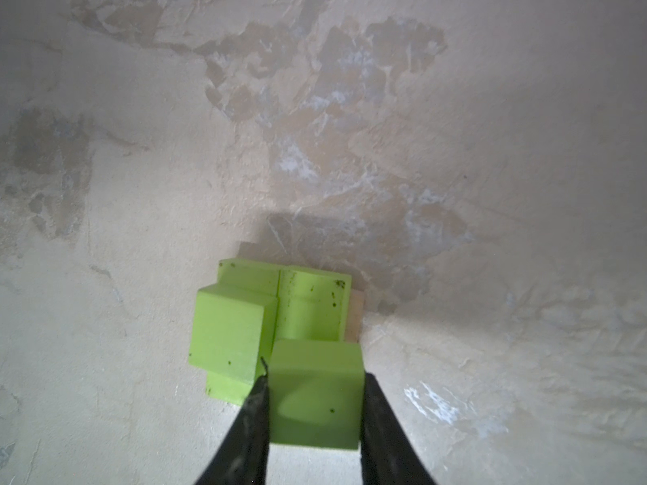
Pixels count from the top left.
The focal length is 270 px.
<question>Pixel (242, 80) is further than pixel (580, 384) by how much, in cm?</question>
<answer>Approximately 2.8 cm.</answer>
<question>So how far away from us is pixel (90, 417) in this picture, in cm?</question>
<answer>Approximately 17.8 cm.</answer>
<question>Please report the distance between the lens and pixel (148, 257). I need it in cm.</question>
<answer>Approximately 16.6 cm.</answer>
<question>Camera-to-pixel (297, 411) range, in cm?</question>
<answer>Approximately 8.5 cm.</answer>
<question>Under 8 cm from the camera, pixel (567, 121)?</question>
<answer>No.</answer>
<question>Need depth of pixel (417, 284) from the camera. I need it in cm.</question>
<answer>Approximately 13.5 cm.</answer>
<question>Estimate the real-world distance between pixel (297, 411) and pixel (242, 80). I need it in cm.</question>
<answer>Approximately 15.4 cm.</answer>
